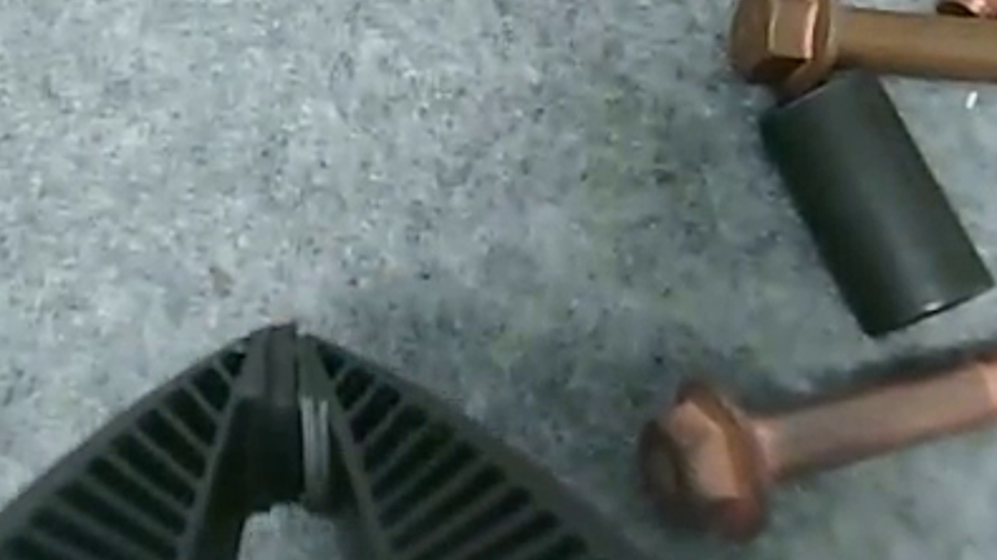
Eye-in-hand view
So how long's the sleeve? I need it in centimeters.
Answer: 3.4 centimeters
